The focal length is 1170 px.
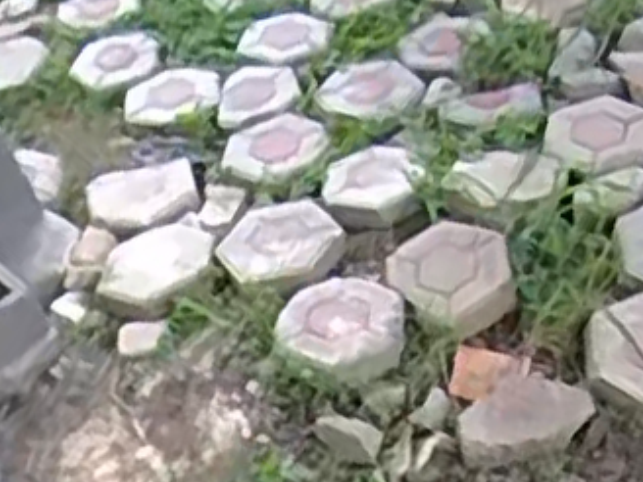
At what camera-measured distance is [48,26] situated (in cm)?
262.6

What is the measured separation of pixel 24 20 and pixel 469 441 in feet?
5.010

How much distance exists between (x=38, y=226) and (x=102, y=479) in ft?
1.794

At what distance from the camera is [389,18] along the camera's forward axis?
7.931 ft

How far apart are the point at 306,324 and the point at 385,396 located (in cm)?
17.7

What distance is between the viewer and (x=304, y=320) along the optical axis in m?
1.821

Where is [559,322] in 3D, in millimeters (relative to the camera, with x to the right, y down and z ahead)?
(367, 126, 1783)

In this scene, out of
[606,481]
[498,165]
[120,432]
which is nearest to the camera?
[606,481]

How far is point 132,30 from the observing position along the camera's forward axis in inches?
100.64

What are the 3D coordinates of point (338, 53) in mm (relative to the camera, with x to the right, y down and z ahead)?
(34, -377, 2359)

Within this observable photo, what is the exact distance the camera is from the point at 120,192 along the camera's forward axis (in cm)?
216.9

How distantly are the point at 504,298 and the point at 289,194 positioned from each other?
0.492 metres

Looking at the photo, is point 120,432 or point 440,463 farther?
point 120,432

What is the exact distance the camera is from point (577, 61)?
2.165m

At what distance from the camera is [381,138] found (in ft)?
6.973

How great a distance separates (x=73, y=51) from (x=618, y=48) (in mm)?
1146

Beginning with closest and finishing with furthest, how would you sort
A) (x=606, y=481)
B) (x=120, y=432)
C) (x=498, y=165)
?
(x=606, y=481)
(x=120, y=432)
(x=498, y=165)

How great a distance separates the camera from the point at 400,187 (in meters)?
1.986

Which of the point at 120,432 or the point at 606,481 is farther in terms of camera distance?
the point at 120,432

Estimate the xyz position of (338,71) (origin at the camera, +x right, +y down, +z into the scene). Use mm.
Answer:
(34, -336, 2320)

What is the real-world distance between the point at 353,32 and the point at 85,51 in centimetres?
58.1

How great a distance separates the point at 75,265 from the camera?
2081 millimetres

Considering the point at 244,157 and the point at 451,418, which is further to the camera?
the point at 244,157
